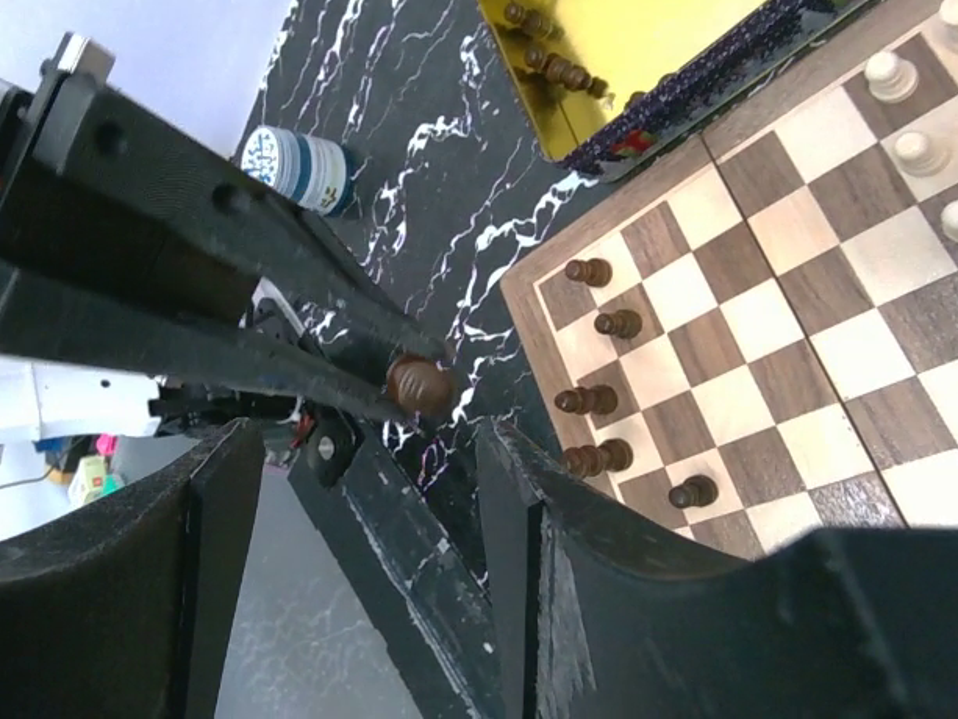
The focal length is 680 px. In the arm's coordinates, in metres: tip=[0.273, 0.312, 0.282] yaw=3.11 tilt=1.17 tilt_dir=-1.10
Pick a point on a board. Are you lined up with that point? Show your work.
Board: at (830, 379)
Going straight down, the gripper lands at: (772, 410)
Gap right in the image ≈ 0.025 m
Gap up in the image ≈ 0.014 m
Image right, in the arm's axes = (cos(yaw), sin(yaw)) = (cos(3.11), sin(3.11)) = (-1.000, 0.032)
Image up, in the arm's axes = (-sin(yaw), cos(yaw)) = (-0.032, -1.000)
Move = gap right × image right + gap up × image up = 0.025 × (-1.000, 0.032) + 0.014 × (-0.032, -1.000) = (-0.025, -0.013) m
Goal = tip + move = (0.273, 0.312) + (-0.025, -0.013) = (0.248, 0.299) m
Length of the move = √((-0.025)² + (-0.013)²) = 0.028 m
Lined up (within 0.02 m)? 0.028 ≥ 0.02, so no
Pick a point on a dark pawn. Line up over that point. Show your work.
Dark pawn: at (691, 493)
Going straight down, the gripper lands at: (772, 410)
Gap right in the image ≈ -0.030 m
Gap up in the image ≈ -0.038 m
Image right, in the arm's axes = (cos(yaw), sin(yaw)) = (cos(3.11), sin(3.11)) = (-1.000, 0.032)
Image up, in the arm's axes = (-sin(yaw), cos(yaw)) = (-0.032, -1.000)
Move = gap right × image right + gap up × image up = -0.030 × (-1.000, 0.032) + (-0.038) × (-0.032, -1.000) = (0.031, 0.037) m
Goal = tip + move = (0.273, 0.312) + (0.031, 0.037) = (0.304, 0.349) m
Length of the move = √(0.031² + 0.037²) = 0.048 m
Lined up to begin with (within 0.02 m)? 0.048 ≥ 0.02, so no
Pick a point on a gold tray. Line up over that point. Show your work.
Gold tray: at (636, 19)
Going straight down, the gripper lands at: (772, 410)
Gap right in the image ≈ -0.066 m
Gap up in the image ≈ 0.217 m
Image right, in the arm's axes = (cos(yaw), sin(yaw)) = (cos(3.11), sin(3.11)) = (-1.000, 0.032)
Image up, in the arm's axes = (-sin(yaw), cos(yaw)) = (-0.032, -1.000)
Move = gap right × image right + gap up × image up = -0.066 × (-1.000, 0.032) + 0.217 × (-0.032, -1.000) = (0.059, -0.219) m
Goal = tip + move = (0.273, 0.312) + (0.059, -0.219) = (0.332, 0.093) m
Length of the move = √(0.059² + (-0.219)²) = 0.227 m
Lined up to begin with (within 0.02 m)? 0.227 ≥ 0.02, so no
